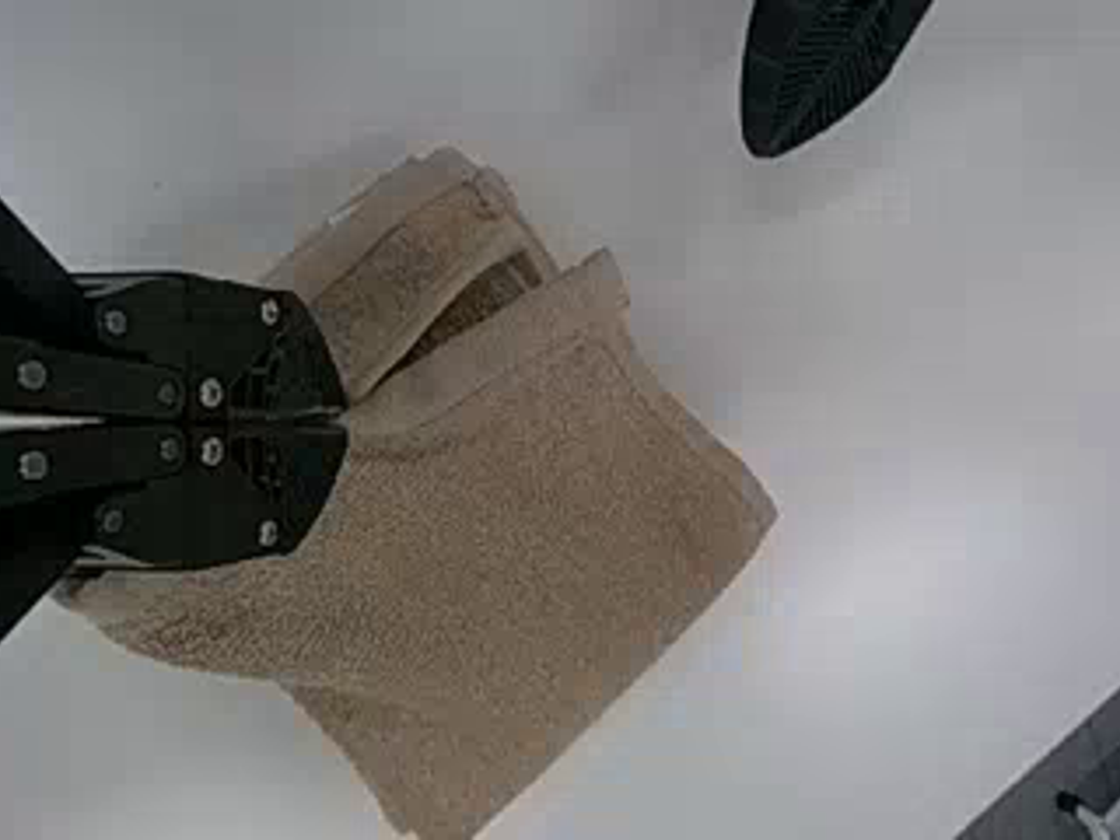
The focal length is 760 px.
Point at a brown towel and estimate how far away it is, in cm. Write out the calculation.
Location: (544, 523)
Endpoints: (312, 712), (612, 268)
Apparent size = sqrt((612 - 312)**2 + (712 - 268)**2) = 536 px
True size ~ 19.7 cm
Depth = focal length * true size / apparent size = 760 * 19.7 / 536 = 27.9 cm
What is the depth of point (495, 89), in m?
0.305
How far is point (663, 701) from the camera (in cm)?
35.0
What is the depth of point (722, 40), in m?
0.343
